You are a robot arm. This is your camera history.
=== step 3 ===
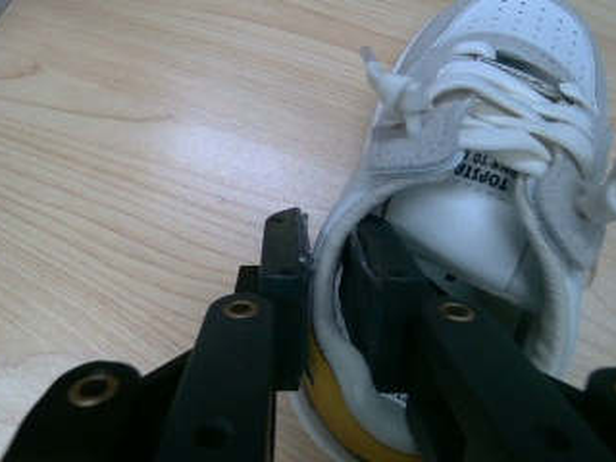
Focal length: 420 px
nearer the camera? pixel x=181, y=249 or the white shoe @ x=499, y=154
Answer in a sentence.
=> That would be the white shoe @ x=499, y=154.
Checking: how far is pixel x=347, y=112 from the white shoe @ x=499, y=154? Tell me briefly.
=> Best guess: 91mm.
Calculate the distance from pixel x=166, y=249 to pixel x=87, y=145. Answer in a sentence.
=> They're about 55mm apart.
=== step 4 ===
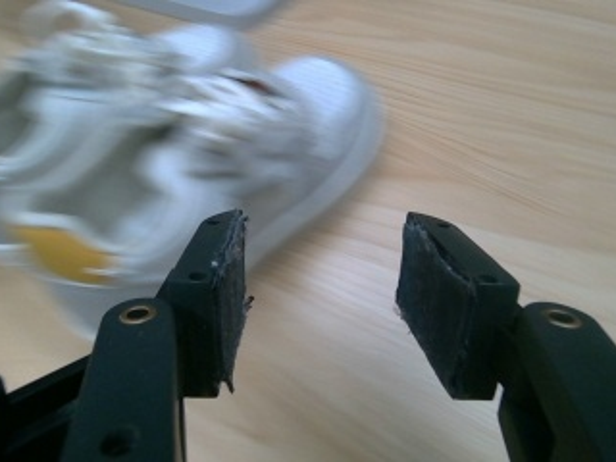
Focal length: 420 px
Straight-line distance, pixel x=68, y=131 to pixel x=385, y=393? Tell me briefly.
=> Close to 149mm.
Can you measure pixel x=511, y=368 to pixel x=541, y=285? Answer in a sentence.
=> I get 105mm.
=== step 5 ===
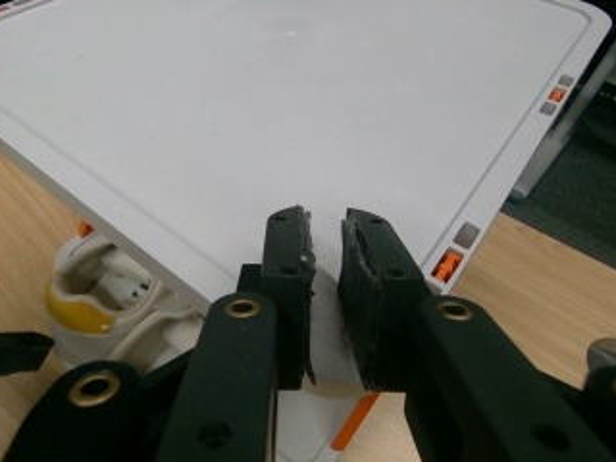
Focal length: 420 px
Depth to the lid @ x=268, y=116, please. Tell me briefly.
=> 160mm, roughly.
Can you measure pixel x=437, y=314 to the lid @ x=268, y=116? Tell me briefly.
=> roughly 114mm
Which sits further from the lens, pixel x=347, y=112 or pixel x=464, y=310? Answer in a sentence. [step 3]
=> Pixel x=347, y=112 is further.
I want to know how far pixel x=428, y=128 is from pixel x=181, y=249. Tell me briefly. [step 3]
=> approx 98mm
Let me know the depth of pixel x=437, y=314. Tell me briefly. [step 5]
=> Close to 69mm.
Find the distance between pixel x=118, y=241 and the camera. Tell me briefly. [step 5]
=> Close to 120mm.
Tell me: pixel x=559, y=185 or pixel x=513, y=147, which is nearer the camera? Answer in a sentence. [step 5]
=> Pixel x=513, y=147 is nearer.
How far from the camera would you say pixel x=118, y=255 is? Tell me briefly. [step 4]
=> Roughly 118mm from the viewpoint.
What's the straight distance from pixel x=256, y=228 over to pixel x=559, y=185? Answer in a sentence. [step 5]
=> That's roughly 1494mm.
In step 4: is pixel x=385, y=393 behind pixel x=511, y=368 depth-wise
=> yes
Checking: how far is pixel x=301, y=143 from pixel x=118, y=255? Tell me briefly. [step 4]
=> roughly 75mm
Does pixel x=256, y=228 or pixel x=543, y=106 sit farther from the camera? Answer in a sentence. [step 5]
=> I'd go with pixel x=543, y=106.
